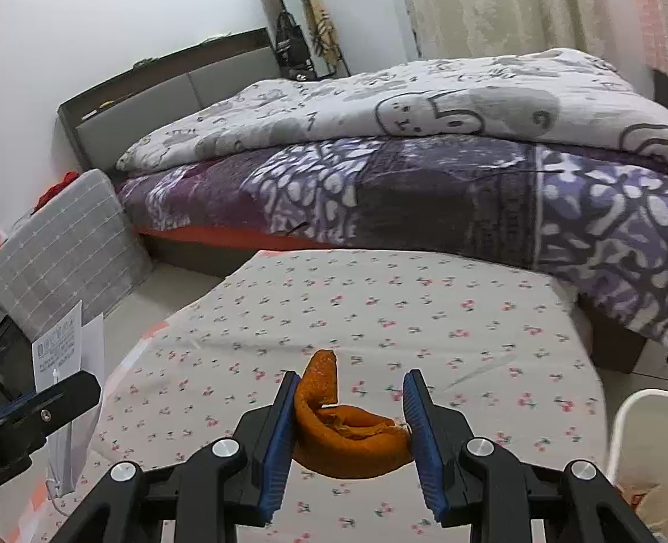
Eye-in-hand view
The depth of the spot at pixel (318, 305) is 42.5 cm.
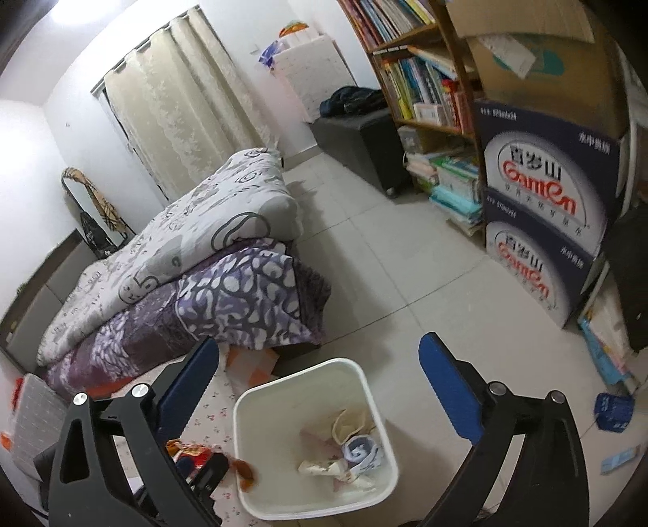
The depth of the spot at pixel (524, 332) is 45.1 cm.
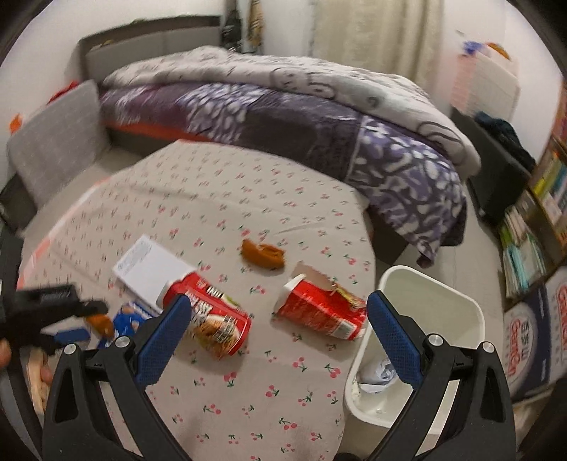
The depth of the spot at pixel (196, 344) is 20.9 cm.
